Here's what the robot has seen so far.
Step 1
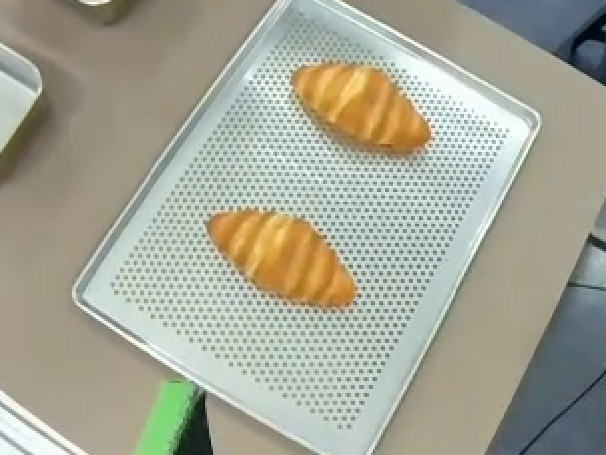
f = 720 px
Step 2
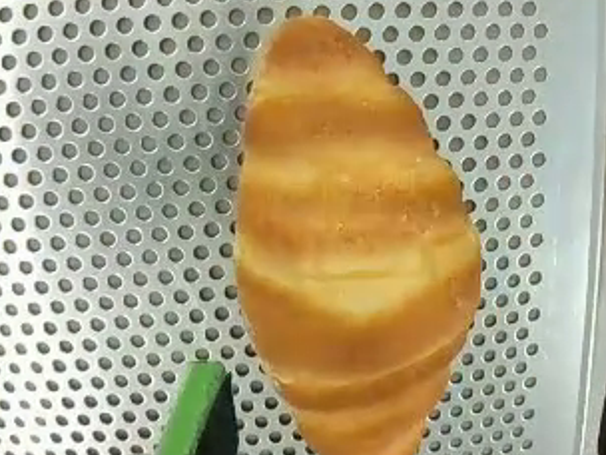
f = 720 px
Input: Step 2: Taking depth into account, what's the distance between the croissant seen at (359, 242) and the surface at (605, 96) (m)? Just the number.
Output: 0.103
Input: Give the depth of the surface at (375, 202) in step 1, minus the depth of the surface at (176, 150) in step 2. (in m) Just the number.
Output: 0.485
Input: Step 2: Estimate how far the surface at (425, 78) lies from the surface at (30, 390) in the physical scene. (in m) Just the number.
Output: 0.166
